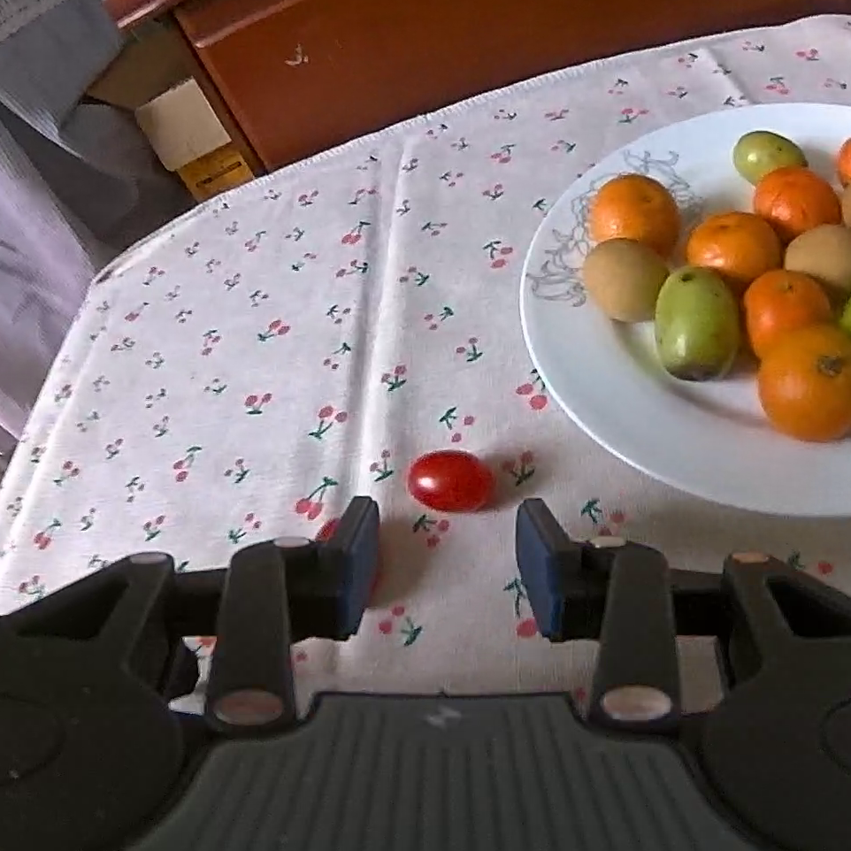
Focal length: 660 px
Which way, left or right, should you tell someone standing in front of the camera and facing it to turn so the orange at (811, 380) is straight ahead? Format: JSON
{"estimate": "left"}

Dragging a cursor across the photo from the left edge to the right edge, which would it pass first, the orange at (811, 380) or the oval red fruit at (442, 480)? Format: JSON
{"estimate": "the oval red fruit"}

